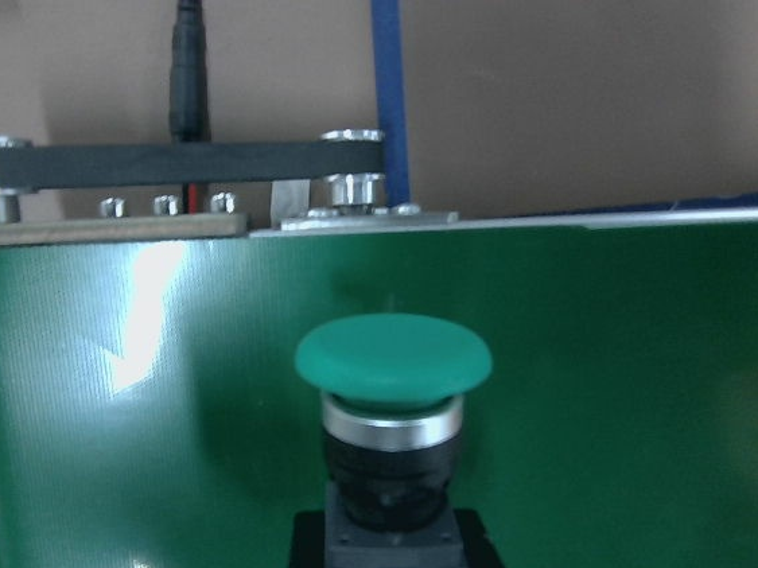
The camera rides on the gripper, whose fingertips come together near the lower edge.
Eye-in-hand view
* **pre-approach gripper alignment for the green-capped button @ (396,362):** 0 centimeters to the right, 5 centimeters up.
* **distance camera to the green-capped button @ (396,362):** 13 centimeters.
